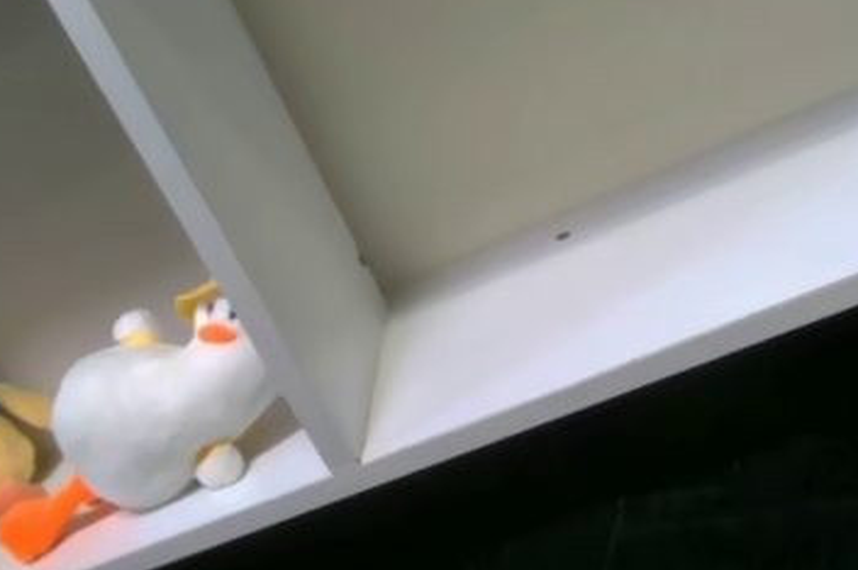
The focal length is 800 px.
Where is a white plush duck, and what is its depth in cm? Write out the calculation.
Pixel: (157, 403)
Edges: (94, 355), (153, 507)
Apparent size = sqrt((153 - 94)**2 + (507 - 355)**2) = 163 px
Real size ~ 7.4 cm
Depth = focal length * real size / apparent size = 800 * 7.4 / 163 = 36.3 cm
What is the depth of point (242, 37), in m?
0.41
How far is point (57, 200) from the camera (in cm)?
44.0
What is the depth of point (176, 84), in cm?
29.5
